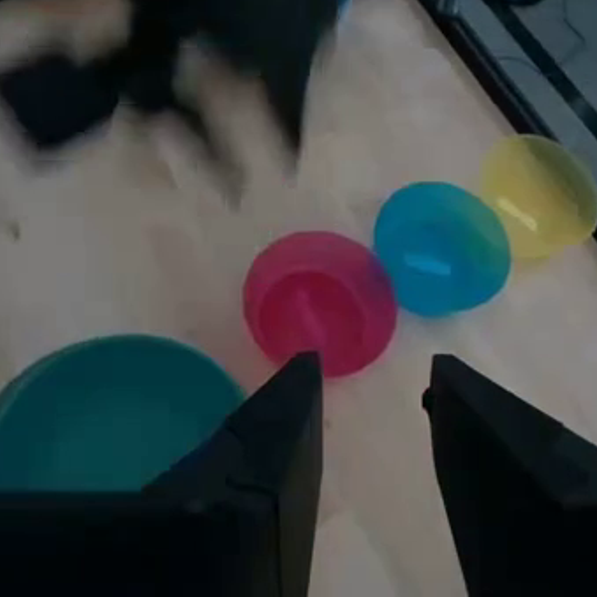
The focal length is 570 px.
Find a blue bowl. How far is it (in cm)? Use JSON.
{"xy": [441, 243], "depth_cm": 51.1}
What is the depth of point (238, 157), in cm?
51.9
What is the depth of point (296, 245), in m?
0.46
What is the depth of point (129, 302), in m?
0.45
